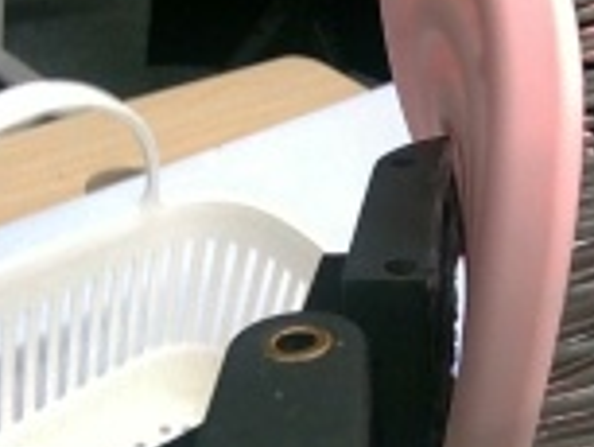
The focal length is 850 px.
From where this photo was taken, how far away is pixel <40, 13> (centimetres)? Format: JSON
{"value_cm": 215.0}
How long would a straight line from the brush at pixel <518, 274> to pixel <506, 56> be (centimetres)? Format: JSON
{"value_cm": 1.8}
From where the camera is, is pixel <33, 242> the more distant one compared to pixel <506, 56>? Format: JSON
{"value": true}
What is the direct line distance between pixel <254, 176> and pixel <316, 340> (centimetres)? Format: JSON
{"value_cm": 46.1}
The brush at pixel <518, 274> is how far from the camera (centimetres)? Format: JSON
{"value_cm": 6.9}
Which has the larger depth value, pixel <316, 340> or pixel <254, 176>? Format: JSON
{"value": "pixel <254, 176>"}
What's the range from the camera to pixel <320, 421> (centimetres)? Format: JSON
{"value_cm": 6.4}
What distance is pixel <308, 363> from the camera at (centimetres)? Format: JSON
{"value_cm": 7.1}
